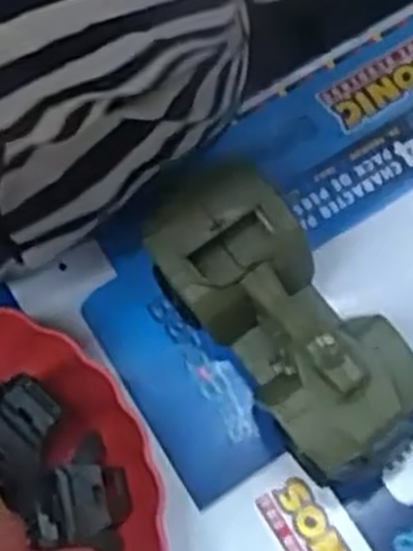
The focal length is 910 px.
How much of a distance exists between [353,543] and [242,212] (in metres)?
0.194

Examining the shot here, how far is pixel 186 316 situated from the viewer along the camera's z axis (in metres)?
0.558

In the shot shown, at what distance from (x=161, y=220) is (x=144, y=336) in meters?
0.085

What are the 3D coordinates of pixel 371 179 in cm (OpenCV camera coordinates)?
(10.8, -6.3, 58.5)

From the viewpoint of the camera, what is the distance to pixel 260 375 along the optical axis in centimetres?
52.7

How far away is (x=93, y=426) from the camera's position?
0.533 meters

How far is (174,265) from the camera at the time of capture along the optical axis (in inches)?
19.96

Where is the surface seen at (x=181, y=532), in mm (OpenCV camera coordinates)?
(-13, 141, 527)

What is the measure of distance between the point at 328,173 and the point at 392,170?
42mm

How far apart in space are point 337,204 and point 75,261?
170mm

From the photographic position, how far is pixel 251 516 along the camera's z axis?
53.0 centimetres

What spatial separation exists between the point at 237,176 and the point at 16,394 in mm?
170

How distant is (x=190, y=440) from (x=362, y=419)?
4.61 inches

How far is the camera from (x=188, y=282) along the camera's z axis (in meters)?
0.505

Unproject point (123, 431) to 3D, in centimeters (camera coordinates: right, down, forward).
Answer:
(-4.6, 8.7, 53.3)

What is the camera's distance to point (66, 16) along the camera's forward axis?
0.275m

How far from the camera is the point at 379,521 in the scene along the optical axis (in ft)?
1.720

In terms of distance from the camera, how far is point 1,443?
514 mm
